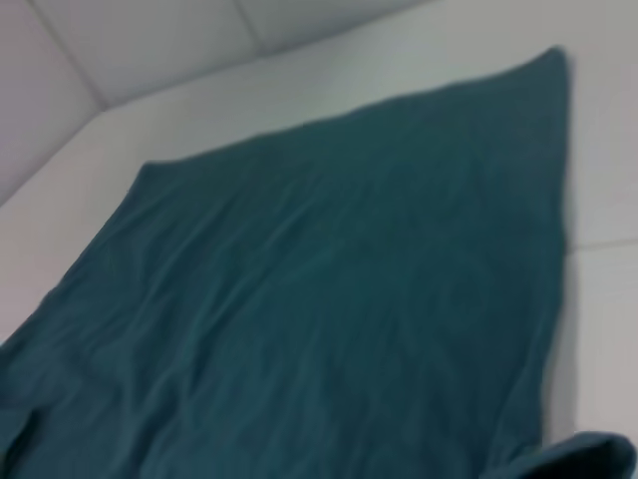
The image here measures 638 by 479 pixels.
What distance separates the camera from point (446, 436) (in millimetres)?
309

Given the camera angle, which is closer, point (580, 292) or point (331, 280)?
point (580, 292)

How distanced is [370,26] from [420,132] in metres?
0.379

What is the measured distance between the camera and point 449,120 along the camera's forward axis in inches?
22.32

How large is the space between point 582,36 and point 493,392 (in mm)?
421

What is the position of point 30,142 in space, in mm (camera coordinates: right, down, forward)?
(-514, -175, 1065)

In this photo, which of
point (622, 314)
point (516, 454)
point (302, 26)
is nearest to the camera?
point (516, 454)

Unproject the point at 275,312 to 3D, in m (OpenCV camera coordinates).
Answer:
(-0.037, 0.053, 0.453)

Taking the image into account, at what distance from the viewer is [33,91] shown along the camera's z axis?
42.36 inches

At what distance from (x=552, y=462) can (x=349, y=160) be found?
0.378 meters

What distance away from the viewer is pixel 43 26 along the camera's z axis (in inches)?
43.07

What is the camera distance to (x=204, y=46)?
1.029m

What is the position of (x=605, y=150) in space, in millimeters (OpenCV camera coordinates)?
(202, -66, 440)

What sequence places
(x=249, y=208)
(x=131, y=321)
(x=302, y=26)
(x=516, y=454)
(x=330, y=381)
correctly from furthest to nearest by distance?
1. (x=302, y=26)
2. (x=249, y=208)
3. (x=131, y=321)
4. (x=330, y=381)
5. (x=516, y=454)

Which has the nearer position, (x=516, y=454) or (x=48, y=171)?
(x=516, y=454)

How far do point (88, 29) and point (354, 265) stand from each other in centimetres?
85.9

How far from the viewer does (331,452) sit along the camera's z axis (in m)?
0.333

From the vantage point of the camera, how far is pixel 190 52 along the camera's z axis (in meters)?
1.045

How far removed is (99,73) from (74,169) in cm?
26.5

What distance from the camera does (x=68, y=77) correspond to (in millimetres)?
1135

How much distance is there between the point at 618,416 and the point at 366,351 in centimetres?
14.7

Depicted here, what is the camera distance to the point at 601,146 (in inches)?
17.50

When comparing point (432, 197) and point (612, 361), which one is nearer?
point (612, 361)
